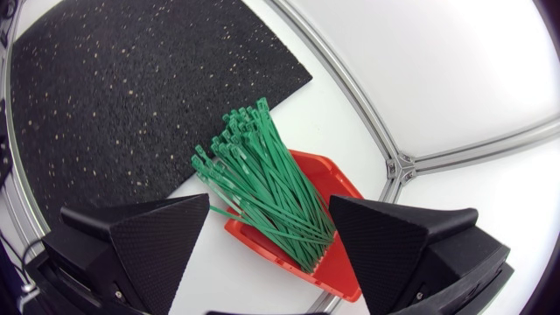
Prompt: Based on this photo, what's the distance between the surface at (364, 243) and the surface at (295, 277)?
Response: A straight line from the surface at (364, 243) to the surface at (295, 277) would be 328mm long.

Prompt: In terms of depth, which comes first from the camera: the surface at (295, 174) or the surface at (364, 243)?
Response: Checking the surface at (295, 174) against the surface at (364, 243), the one with less depth is the surface at (364, 243).

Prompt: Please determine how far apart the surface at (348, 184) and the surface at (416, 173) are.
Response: In the real scene, the surface at (348, 184) and the surface at (416, 173) are separated by 367mm, point to point.

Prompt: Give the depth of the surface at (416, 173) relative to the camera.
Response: The photo places the surface at (416, 173) at a depth of 459mm.

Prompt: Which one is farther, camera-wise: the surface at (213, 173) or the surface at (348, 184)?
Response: In terms of distance to the camera, between the surface at (213, 173) and the surface at (348, 184) the larger belongs to the surface at (348, 184).

